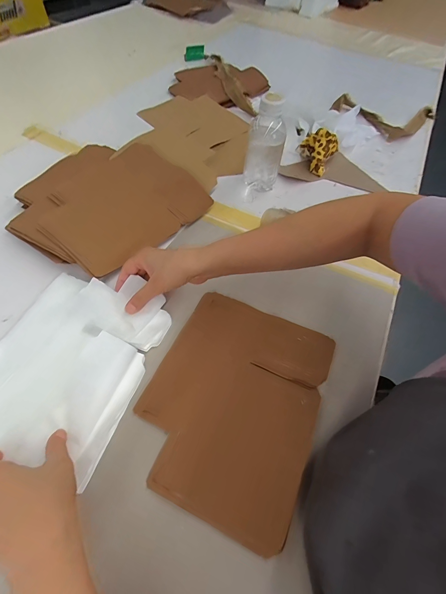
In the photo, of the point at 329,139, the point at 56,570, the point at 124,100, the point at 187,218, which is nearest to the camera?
the point at 56,570

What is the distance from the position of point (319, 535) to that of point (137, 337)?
275 millimetres

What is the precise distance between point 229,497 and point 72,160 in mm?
601

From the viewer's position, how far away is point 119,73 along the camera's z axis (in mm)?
907

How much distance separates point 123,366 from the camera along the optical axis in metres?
0.345

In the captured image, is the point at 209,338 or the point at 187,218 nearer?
the point at 209,338

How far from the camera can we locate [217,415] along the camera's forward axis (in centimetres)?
33.7

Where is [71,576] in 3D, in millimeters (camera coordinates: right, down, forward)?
(-103, 190, 194)

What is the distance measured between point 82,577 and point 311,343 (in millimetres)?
316

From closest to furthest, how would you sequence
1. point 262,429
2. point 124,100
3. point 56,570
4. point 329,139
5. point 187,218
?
point 56,570 < point 262,429 < point 187,218 < point 329,139 < point 124,100

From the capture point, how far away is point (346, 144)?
0.683 meters

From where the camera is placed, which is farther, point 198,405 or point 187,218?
point 187,218

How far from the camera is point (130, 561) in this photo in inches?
10.62

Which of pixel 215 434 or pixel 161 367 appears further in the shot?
pixel 161 367

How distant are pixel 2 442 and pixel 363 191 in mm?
724

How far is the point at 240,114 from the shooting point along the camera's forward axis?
0.753m

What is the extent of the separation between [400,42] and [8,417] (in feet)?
5.805

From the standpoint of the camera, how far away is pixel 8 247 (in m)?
0.454

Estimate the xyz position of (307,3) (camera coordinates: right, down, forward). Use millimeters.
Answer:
(399, -1389, 1345)

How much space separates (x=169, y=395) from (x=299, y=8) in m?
1.944

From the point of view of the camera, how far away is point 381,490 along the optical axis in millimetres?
214

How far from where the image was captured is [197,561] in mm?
278

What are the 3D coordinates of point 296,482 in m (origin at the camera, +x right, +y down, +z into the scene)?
(0.078, 0.196, 0.302)
